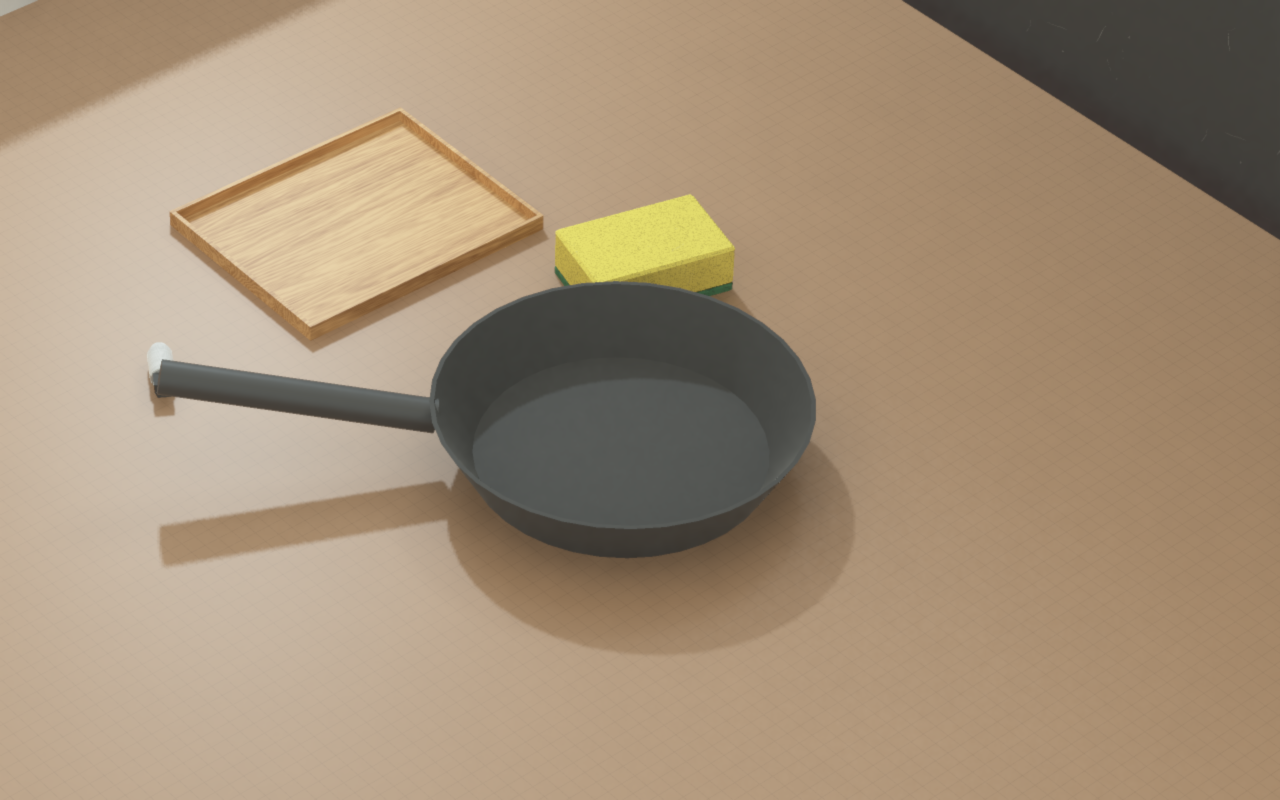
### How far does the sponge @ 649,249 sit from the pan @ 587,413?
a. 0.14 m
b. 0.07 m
a

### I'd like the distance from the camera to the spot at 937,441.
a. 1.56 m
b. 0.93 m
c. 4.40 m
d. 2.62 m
d

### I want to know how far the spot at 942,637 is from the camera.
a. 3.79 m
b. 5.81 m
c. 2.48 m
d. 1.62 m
c

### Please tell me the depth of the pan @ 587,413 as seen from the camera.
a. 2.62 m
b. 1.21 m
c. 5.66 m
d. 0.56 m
a

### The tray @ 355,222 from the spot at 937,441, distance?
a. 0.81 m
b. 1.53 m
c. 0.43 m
c

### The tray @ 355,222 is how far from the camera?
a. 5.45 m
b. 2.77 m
b

